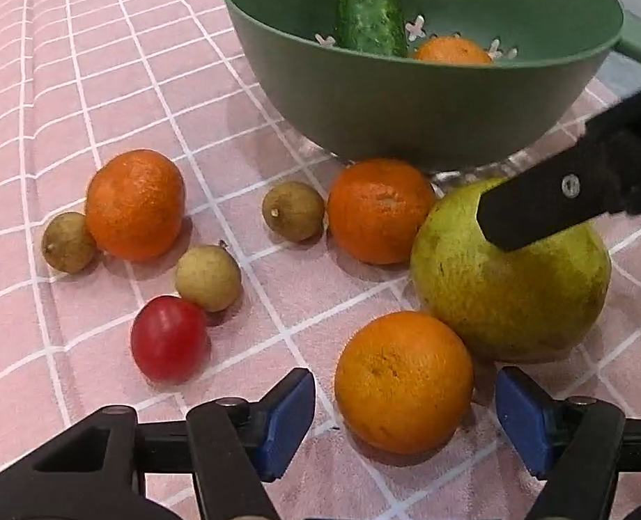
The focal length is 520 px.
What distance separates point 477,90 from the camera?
0.548 ft

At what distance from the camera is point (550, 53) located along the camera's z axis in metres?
0.261

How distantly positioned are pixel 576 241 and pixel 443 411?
0.218 ft

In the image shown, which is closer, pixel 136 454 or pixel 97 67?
pixel 136 454

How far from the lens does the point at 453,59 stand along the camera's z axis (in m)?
0.235

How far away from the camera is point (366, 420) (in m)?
0.137

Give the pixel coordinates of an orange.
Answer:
(402, 390)

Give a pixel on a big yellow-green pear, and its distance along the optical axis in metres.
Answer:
(513, 292), 0.142 metres

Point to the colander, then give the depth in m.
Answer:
[423,118], 0.183 m

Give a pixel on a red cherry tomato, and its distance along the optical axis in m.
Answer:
[170,339], 0.173 m

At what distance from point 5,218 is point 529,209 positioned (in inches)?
9.72

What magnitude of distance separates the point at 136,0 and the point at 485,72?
13.36 inches

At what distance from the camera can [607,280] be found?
150 millimetres

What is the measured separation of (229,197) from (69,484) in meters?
0.179

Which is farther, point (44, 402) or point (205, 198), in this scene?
point (205, 198)

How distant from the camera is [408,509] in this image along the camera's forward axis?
0.499 ft

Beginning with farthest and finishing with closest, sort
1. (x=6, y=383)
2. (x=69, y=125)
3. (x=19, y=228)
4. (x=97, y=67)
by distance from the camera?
(x=97, y=67), (x=69, y=125), (x=19, y=228), (x=6, y=383)

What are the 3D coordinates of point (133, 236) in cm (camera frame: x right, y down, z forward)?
(-7.3, -0.9, 19.4)

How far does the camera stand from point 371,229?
0.621ft

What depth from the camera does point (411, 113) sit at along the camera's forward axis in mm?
181

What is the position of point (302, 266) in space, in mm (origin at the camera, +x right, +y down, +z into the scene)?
(-7, 3, 211)
